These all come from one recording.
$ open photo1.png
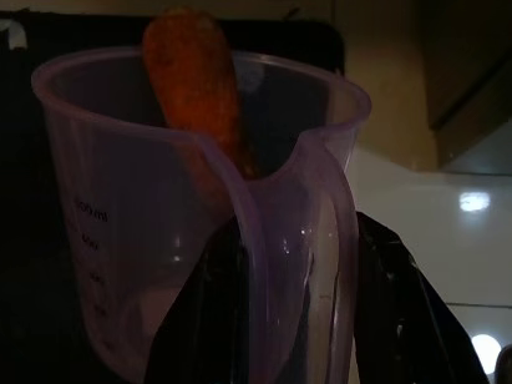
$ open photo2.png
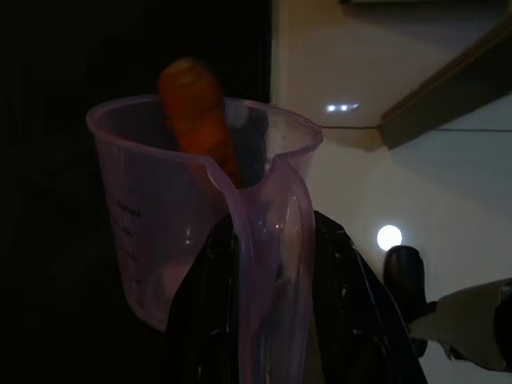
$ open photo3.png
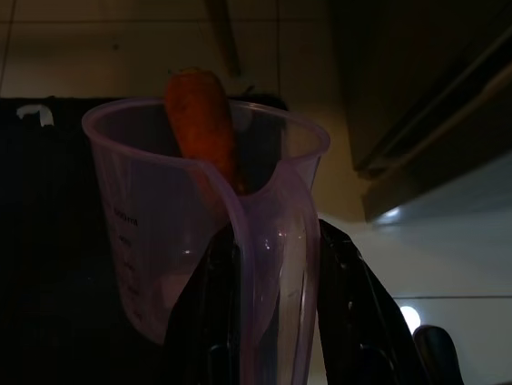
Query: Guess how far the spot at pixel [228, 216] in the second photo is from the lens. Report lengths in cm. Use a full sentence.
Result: In camera coordinates, the spot at pixel [228, 216] in the second photo has a depth of 9.8 centimeters.
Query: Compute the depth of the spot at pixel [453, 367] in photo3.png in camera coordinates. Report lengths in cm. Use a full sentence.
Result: The range from the camera to the spot at pixel [453, 367] in photo3.png is 56.1 centimeters.
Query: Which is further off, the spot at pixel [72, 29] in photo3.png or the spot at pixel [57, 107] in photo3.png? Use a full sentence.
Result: Of the spot at pixel [72, 29] in photo3.png and the spot at pixel [57, 107] in photo3.png, the camera is farther from the spot at pixel [72, 29] in photo3.png.
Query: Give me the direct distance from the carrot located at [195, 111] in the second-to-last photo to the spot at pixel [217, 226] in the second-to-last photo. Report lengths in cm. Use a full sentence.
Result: The spot at pixel [217, 226] in the second-to-last photo lies at a distance from the carrot located at [195, 111] in the second-to-last photo of about 5.3 centimeters.
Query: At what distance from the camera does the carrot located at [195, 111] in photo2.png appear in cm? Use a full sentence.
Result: The range from the camera to the carrot located at [195, 111] in photo2.png is 12.9 centimeters.
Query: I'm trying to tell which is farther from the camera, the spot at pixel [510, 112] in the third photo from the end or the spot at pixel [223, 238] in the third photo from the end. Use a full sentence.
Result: For the spot at pixel [510, 112] in the third photo from the end versus the spot at pixel [223, 238] in the third photo from the end, the deeper object is the spot at pixel [510, 112] in the third photo from the end.
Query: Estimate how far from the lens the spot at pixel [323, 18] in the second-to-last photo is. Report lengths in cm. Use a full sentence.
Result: The scene depth at the spot at pixel [323, 18] in the second-to-last photo is 84.2 centimeters.
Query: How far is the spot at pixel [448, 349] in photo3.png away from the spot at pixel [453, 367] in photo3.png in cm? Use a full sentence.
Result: The segment joining the spot at pixel [448, 349] in photo3.png and the spot at pixel [453, 367] in photo3.png has a length of 2.6 centimeters.
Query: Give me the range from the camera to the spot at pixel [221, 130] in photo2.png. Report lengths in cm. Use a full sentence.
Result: The image puts the spot at pixel [221, 130] in photo2.png at a depth of 13.5 centimeters.
